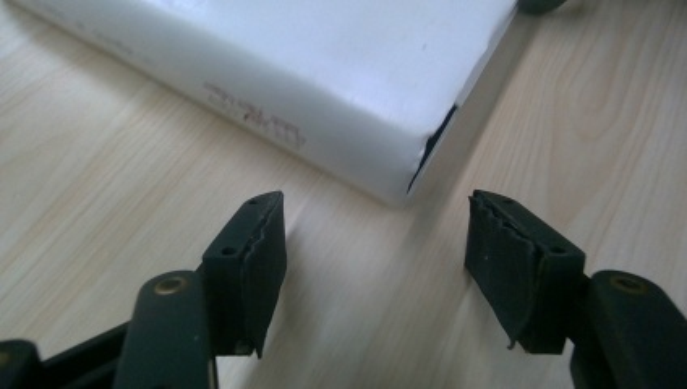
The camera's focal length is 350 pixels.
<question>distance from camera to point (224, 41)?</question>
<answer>99 mm</answer>
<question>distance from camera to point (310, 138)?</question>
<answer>106 mm</answer>
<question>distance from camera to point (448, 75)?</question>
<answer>93 mm</answer>
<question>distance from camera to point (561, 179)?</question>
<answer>124 mm</answer>
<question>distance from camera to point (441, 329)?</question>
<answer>103 mm</answer>
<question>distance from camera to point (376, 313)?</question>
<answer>104 mm</answer>
